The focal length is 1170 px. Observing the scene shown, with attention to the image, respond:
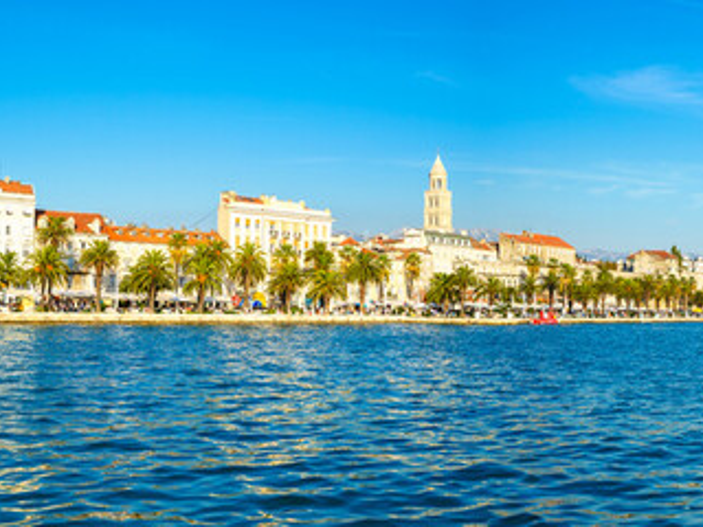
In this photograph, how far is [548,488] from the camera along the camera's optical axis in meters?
15.7

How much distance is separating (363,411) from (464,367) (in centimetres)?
1743

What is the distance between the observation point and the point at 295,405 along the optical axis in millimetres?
26990

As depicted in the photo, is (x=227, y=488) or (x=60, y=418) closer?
(x=227, y=488)

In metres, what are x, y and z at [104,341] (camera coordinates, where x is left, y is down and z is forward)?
(12.22, 3.90, 59.89)

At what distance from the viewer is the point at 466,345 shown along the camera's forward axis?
2498 inches

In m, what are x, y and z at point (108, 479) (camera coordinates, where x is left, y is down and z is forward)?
(3.29, 2.96, 16.41)

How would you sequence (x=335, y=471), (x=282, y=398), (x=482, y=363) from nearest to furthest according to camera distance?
(x=335, y=471)
(x=282, y=398)
(x=482, y=363)

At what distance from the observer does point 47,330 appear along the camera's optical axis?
74.7 m

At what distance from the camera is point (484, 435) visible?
21484 millimetres

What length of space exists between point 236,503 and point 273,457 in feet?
12.6

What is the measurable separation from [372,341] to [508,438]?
45.7 metres

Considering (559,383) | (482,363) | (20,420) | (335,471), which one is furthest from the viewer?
(482,363)

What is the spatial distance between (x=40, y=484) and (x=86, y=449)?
336cm

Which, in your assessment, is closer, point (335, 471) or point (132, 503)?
point (132, 503)

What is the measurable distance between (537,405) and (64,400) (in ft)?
36.0

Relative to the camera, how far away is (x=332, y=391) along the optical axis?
3071cm

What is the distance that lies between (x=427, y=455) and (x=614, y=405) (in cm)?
1031

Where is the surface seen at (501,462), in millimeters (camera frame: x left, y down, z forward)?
(-2352, 3108, 18087)

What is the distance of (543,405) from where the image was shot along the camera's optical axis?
27.6m

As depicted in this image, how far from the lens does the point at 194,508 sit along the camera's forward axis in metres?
14.5

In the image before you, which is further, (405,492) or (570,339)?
(570,339)

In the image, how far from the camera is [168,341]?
60832 mm
